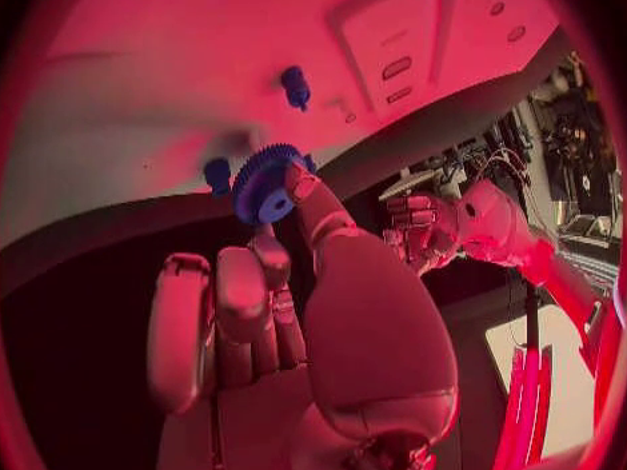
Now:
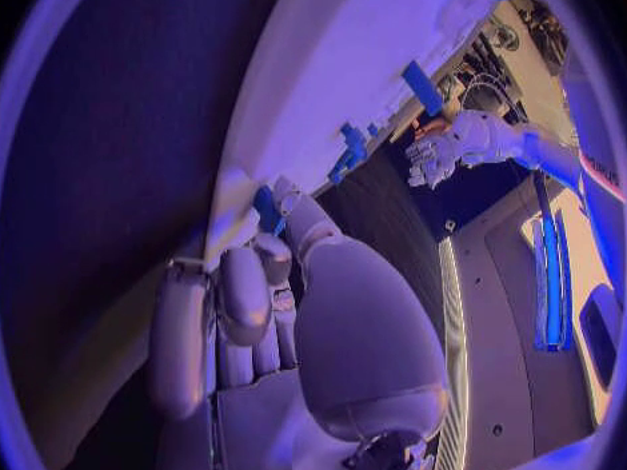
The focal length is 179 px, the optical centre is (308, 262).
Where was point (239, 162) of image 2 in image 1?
moved
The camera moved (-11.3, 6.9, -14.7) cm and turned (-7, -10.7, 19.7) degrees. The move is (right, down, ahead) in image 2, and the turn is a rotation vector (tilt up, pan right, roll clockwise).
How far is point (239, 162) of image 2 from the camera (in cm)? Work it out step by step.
Match in image 1: it moved, so can't triangulate
Depth by eye ≈ 7.1 cm
